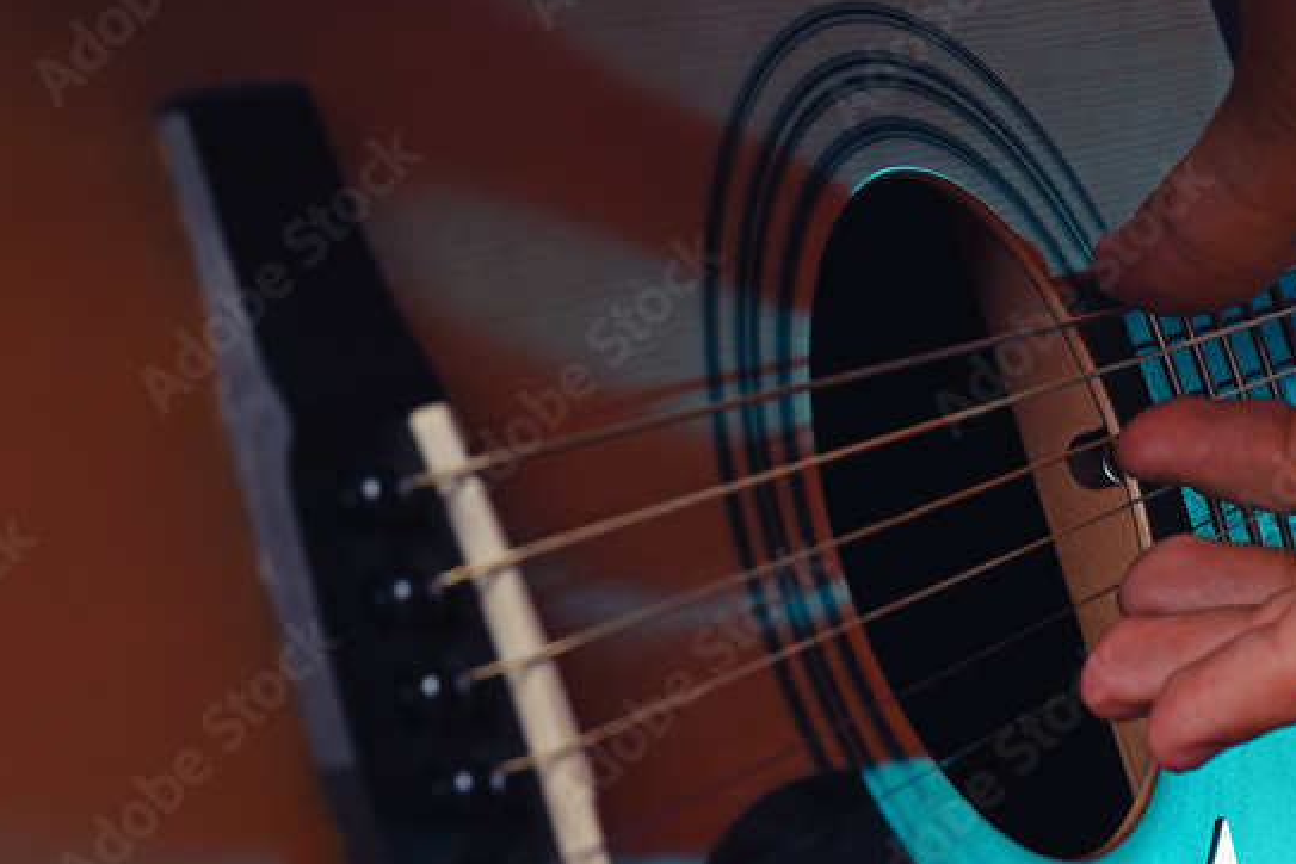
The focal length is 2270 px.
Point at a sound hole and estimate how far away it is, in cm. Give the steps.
Pixel: (998, 600)
Edges: (860, 194), (1046, 853)
Size in pixels = sqrt((1046 - 860)^2 + (853 - 194)^2) = 685 px
Real size: about 10.0 cm
Distance = focal length * real size / size in pixels = 2270 * 10.0 / 685 = 33.1 cm
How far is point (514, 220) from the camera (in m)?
0.262
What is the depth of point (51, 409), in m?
0.218
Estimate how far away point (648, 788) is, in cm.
25.9
